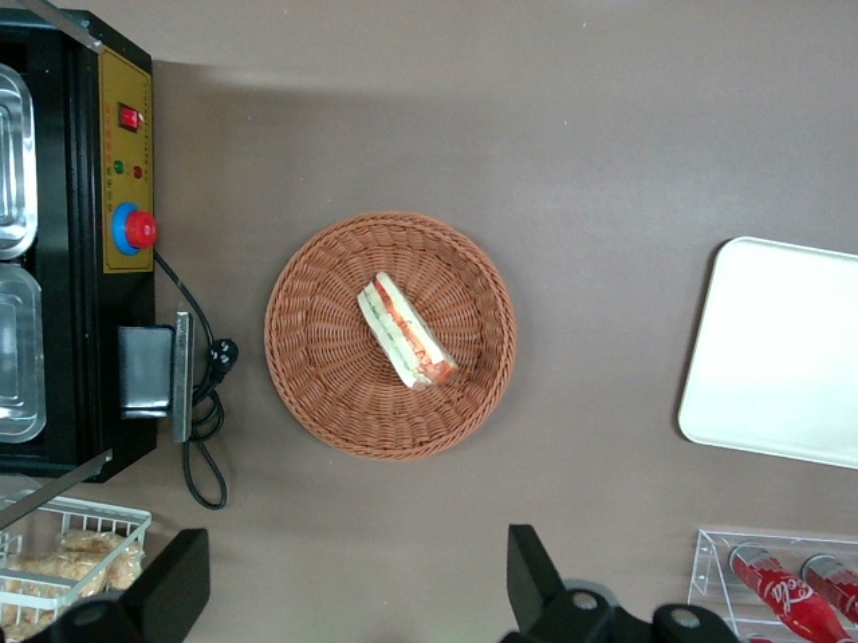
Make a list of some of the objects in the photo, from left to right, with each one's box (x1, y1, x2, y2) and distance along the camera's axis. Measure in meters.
clear plastic container: [0, 264, 46, 443], 0.546 m
white plastic basket: [0, 496, 151, 624], 0.669 m
packaged bread: [0, 552, 106, 630], 0.613 m
packaged bread: [60, 529, 143, 591], 0.640 m
round wicker basket: [264, 212, 516, 461], 0.649 m
wrapped sandwich: [357, 272, 458, 390], 0.541 m
white rectangular tray: [678, 237, 858, 468], 0.655 m
clear plastic bin: [688, 529, 858, 643], 0.692 m
red soda bottle: [729, 544, 851, 643], 0.587 m

